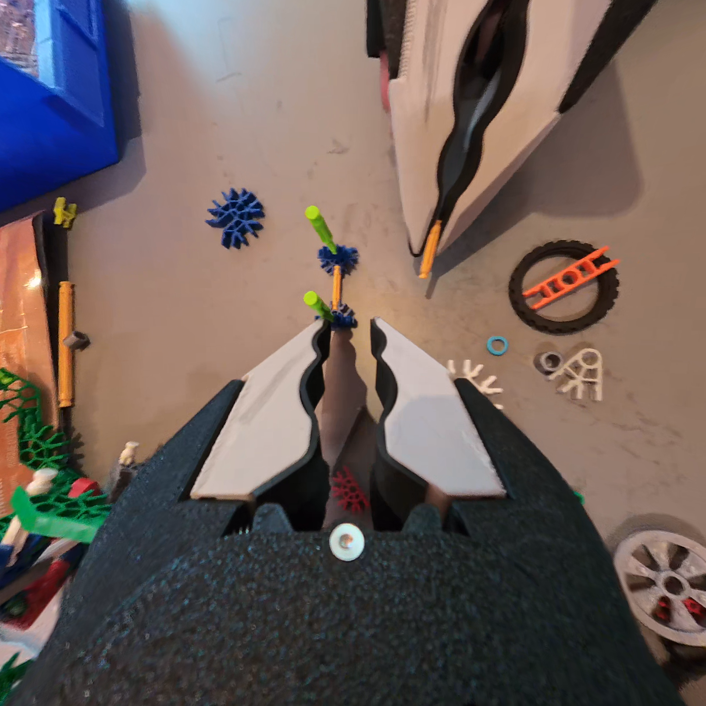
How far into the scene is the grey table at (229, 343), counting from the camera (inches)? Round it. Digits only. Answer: 7
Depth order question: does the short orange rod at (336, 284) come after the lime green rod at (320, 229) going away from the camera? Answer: yes
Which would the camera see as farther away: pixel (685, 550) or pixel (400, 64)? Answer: pixel (685, 550)
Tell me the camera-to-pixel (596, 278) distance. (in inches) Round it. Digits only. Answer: 6
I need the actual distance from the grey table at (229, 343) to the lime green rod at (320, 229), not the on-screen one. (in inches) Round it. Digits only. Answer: 4
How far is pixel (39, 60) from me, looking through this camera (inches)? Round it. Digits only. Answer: 7
